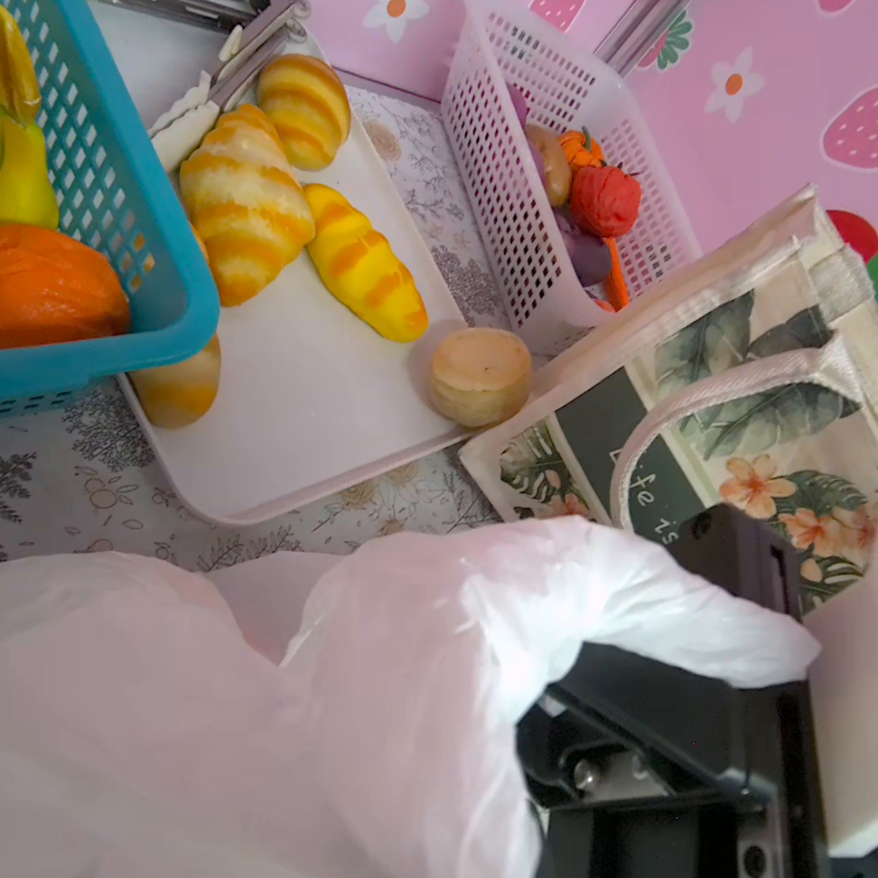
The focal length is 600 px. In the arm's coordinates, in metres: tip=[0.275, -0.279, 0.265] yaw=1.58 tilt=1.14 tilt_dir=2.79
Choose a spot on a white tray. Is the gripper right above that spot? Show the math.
White tray: at (322, 414)
Spot straight below the gripper: (143, 871)
Offset right in the picture ≈ 0.037 m
Offset up in the picture ≈ 0.243 m
Picture right, in the arm's axes = (cos(yaw), sin(yaw)) = (cos(1.58), sin(1.58)) = (-0.009, 1.000)
Picture up, in the arm's axes = (-sin(yaw), cos(yaw)) = (-1.000, -0.009)
Move = offset right × picture right + offset up × picture up = 0.037 × (-0.009, 1.000) + 0.243 × (-1.000, -0.009) = (-0.243, 0.035) m
Goal = tip + move = (0.275, -0.279) + (-0.243, 0.035) = (0.032, -0.244) m
Length of the move = √((-0.243)² + 0.035²) = 0.246 m
Lined up (within 0.02 m)? 0.246 ≥ 0.02, so no
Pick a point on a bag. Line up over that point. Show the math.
Bag: at (743, 395)
Spot straight below the gripper: (143, 871)
Offset right in the picture ≈ 0.208 m
Offset up in the picture ≈ 0.213 m
Picture right, in the arm's axes = (cos(yaw), sin(yaw)) = (cos(1.58), sin(1.58)) = (-0.009, 1.000)
Picture up, in the arm's axes = (-sin(yaw), cos(yaw)) = (-1.000, -0.009)
Move = offset right × picture right + offset up × picture up = 0.208 × (-0.009, 1.000) + 0.213 × (-1.000, -0.009) = (-0.215, 0.206) m
Goal = tip + move = (0.275, -0.279) + (-0.215, 0.206) = (0.060, -0.073) m
Length of the move = √((-0.215)² + 0.206²) = 0.298 m
Already lined up (within 0.02 m)? 0.298 ≥ 0.02, so no
